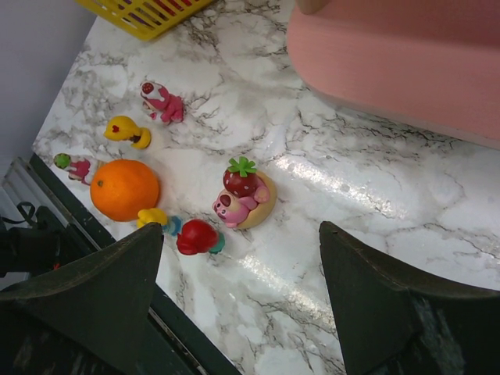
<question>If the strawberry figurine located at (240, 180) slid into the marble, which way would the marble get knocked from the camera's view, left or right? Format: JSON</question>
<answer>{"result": "right"}</answer>
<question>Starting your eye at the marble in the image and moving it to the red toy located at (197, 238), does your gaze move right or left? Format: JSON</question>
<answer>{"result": "left"}</answer>
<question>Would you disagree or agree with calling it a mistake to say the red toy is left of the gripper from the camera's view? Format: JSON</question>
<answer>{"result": "disagree"}</answer>
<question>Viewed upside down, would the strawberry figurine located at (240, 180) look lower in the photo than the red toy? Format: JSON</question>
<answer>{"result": "yes"}</answer>
